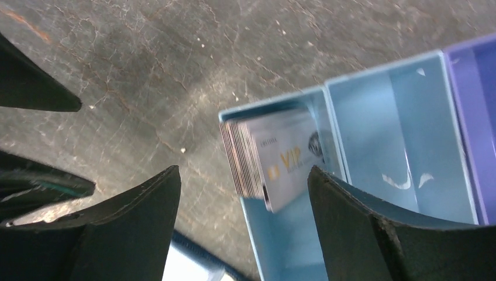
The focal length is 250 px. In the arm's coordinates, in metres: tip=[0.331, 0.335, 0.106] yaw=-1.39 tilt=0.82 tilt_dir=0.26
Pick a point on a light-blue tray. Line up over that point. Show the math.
Light-blue tray: at (380, 111)
Spot straight below the gripper: (247, 163)
Error right in the image ≈ 0.117 m
Error up in the image ≈ 0.038 m
Image right, in the arm's axes = (cos(yaw), sin(yaw)) = (cos(-1.39), sin(-1.39)) = (0.180, -0.984)
Image up, in the arm's axes = (-sin(yaw), cos(yaw)) = (0.984, 0.180)
Move = error right * image right + error up * image up = 0.117 * (0.180, -0.984) + 0.038 * (0.984, 0.180) = (0.058, -0.108) m
Target = tip + move = (0.331, 0.335) + (0.058, -0.108) = (0.389, 0.227) m
Length of the move = sqrt(0.058^2 + (-0.108)^2) = 0.123 m
Already lined up (within 0.02 m)? 0.123 >= 0.02, so no
